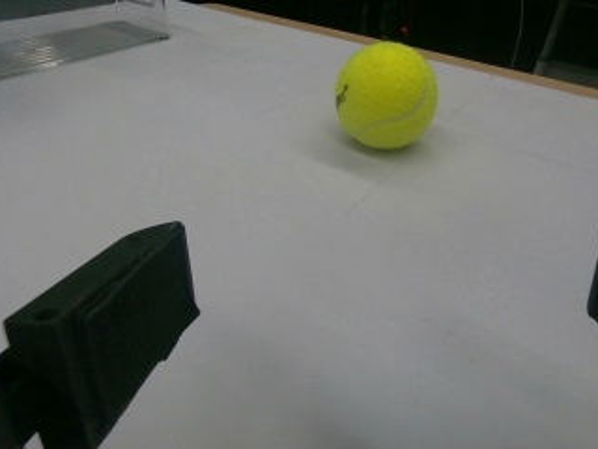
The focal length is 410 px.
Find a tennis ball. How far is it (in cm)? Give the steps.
Location: (385, 88)
Opposite edges: (385, 42), (385, 148)
Apparent span = 148 - 42 = 106 px
Physical span ≈ 6.3 cm
Depth = focal length × physical span / apparent span = 410 × 6.3 / 106 = 24.4 cm
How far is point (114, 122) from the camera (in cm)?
28.4
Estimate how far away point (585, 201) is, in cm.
24.6
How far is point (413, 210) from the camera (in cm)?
22.6
